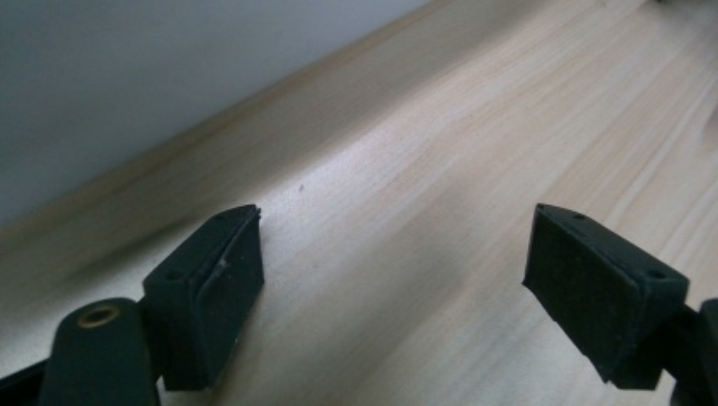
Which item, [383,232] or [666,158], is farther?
[666,158]

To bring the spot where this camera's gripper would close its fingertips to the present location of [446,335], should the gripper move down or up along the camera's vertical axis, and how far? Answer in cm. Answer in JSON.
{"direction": "down", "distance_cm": 3.2}

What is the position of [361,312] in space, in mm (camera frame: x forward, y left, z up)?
(107, -1, -32)

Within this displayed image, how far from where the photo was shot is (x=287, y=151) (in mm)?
117

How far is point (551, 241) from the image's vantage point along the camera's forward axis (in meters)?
0.086

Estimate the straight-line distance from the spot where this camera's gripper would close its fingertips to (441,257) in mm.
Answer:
20

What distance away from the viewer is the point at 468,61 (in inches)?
5.73

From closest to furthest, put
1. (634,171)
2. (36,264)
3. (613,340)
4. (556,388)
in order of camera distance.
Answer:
(613,340), (36,264), (556,388), (634,171)

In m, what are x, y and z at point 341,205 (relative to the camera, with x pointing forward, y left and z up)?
(0.115, 0.006, -0.001)

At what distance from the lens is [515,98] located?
14.5cm

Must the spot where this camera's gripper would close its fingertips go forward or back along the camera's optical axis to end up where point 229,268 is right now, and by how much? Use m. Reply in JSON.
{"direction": "back", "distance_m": 0.040}

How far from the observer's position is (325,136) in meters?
0.121

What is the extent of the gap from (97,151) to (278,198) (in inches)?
2.05

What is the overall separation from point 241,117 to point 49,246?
0.202 feet

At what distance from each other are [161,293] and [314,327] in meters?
0.050

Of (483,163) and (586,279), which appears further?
(483,163)

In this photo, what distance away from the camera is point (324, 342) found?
102 millimetres

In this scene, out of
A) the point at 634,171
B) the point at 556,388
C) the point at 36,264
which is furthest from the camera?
the point at 634,171

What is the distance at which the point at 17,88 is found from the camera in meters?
0.101

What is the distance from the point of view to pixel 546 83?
0.498 feet

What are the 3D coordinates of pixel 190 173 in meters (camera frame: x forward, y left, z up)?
(0.108, 0.050, 0.009)

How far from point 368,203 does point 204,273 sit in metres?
0.061

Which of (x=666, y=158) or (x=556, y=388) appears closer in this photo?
(x=556, y=388)

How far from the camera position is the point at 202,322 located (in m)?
0.064

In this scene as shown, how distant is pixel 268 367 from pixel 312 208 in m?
0.046

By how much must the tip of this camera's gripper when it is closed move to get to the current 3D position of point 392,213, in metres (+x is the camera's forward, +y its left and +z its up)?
(0.005, -0.001, 0.004)
